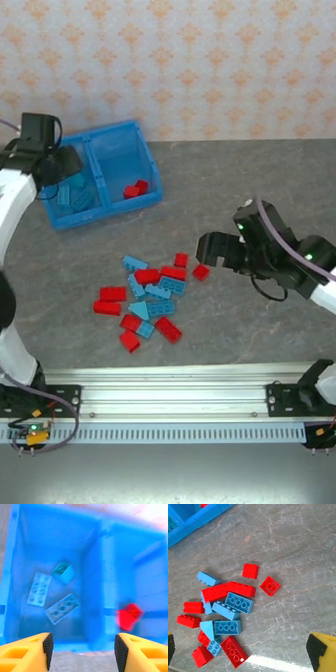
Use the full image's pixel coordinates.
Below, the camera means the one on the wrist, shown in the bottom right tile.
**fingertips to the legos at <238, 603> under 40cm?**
yes

